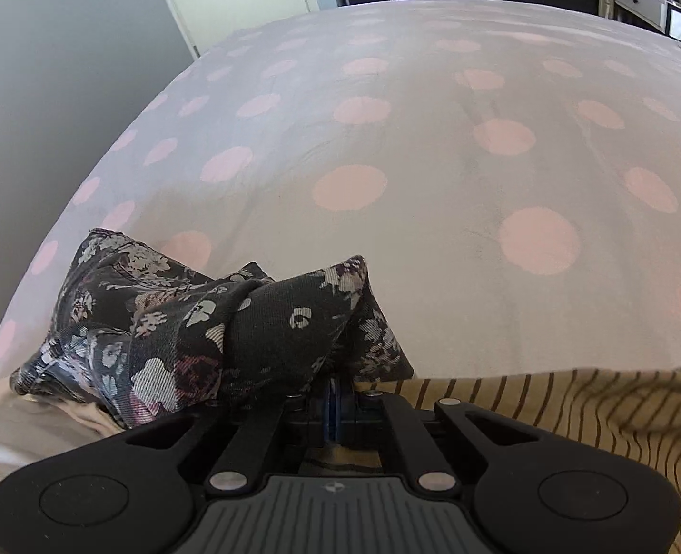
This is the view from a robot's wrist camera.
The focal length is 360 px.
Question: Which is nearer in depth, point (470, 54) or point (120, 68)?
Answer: It looks like point (470, 54) is nearer.

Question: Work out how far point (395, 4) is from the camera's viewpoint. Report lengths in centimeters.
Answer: The camera is 75cm from point (395, 4).

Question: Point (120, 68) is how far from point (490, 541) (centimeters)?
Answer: Looks like 181cm.

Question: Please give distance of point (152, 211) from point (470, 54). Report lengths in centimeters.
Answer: Estimated: 53cm.

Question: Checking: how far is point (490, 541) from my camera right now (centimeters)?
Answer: 4cm.

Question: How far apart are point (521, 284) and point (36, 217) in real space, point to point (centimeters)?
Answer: I get 145cm.

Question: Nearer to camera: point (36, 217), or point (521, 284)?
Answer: Point (521, 284) is in front.

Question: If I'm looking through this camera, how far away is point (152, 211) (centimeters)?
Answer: 39cm.

